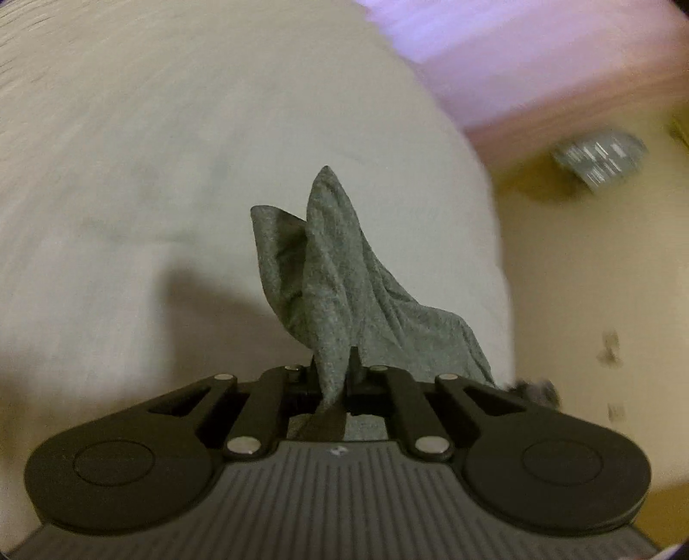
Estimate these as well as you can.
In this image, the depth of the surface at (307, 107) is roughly 418mm.
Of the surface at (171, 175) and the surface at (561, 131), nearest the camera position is the surface at (171, 175).
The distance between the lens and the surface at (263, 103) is 350mm.
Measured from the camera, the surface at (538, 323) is 1579mm away.
